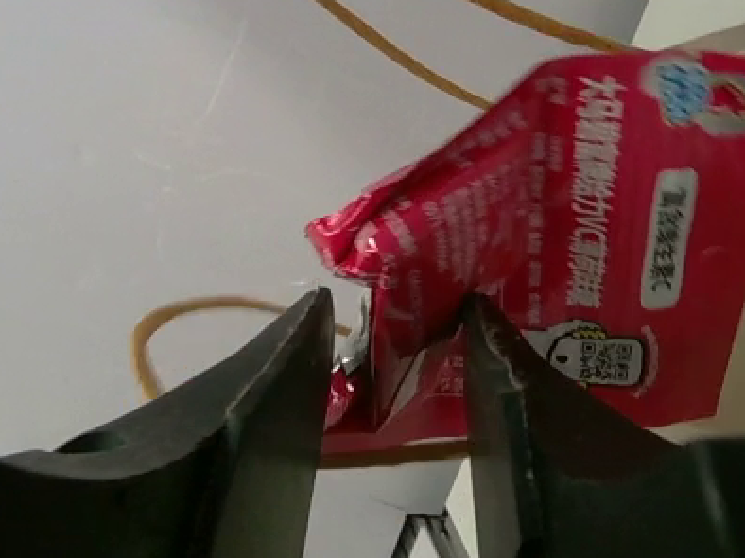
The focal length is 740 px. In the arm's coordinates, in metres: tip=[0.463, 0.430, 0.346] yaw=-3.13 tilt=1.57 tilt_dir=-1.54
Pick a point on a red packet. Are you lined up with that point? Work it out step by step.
Red packet: pixel (600, 203)
Where the gripper would land if lowered straight down: right of the picture
Error right in the picture ~ 0.038 m (measured parallel to the ground, though from here the point appears left of the landing spot)
Error up in the picture ~ 0.009 m
Picture right, in the arm's axes = (cos(yaw), sin(yaw)) = (cos(-3.13), sin(-3.13)) = (-1.000, -0.012)
Picture up, in the arm's axes = (-sin(yaw), cos(yaw)) = (0.012, -1.000)
Move = error right * picture right + error up * picture up = 0.038 * (-1.000, -0.012) + 0.009 * (0.012, -1.000) = (-0.038, -0.009) m
Target = tip + move = (0.463, 0.430) + (-0.038, -0.009) = (0.425, 0.421) m
Distance to move = sqrt((-0.038)**2 + (-0.009)**2) = 0.039 m
Lined up (within 0.02 m)? 0.039 >= 0.02, so no
